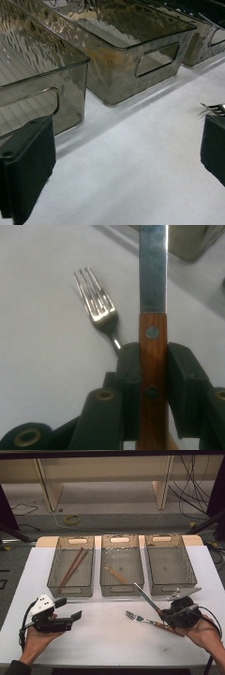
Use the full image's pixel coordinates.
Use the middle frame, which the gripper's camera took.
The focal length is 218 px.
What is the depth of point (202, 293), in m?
0.195
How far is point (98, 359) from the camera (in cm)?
18.0
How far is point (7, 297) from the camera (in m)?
0.206
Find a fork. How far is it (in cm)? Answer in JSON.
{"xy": [95, 301], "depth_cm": 19.9}
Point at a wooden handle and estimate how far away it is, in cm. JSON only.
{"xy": [152, 356], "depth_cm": 8.7}
